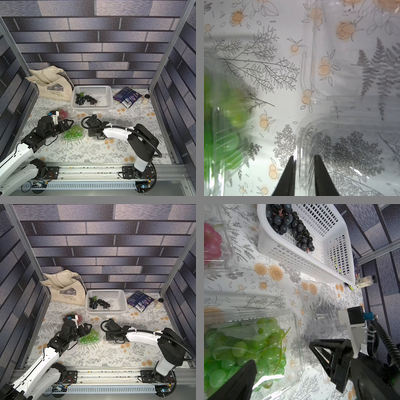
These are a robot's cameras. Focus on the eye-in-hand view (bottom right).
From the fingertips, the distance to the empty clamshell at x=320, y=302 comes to 31.3 cm.
